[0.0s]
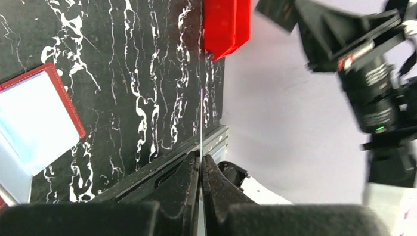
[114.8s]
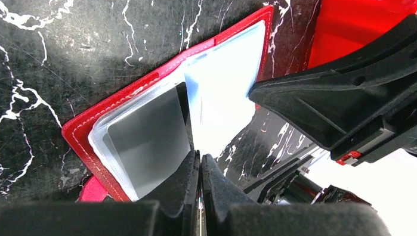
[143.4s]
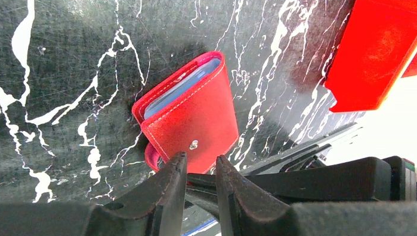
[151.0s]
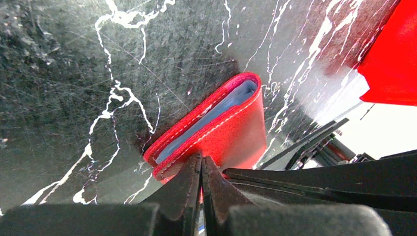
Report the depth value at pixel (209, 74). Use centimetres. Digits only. 12.6
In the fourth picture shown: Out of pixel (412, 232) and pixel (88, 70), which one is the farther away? pixel (412, 232)
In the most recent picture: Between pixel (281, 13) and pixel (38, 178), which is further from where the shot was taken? pixel (281, 13)
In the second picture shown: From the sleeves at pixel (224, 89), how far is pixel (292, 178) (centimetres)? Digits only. 36.6
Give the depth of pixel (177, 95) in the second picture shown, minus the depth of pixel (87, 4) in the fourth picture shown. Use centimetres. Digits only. 9.2
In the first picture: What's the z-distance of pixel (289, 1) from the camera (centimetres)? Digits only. 31.2
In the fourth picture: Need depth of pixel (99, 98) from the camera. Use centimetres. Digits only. 9.2
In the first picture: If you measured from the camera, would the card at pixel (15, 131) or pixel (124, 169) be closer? card at pixel (15, 131)
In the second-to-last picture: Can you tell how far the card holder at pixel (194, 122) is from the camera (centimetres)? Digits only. 19.4
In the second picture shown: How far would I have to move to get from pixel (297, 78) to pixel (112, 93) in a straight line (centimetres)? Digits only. 13.8
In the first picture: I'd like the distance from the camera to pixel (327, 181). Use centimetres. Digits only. 74.6
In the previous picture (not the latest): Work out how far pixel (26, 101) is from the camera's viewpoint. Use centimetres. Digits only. 12.7
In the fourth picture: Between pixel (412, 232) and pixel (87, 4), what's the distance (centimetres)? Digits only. 14.7
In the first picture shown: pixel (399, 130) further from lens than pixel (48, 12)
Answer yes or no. yes
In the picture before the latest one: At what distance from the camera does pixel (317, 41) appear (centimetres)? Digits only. 29.0
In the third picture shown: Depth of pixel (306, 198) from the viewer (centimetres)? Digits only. 13.5
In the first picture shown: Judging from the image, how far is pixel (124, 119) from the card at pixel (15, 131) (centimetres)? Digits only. 16.8
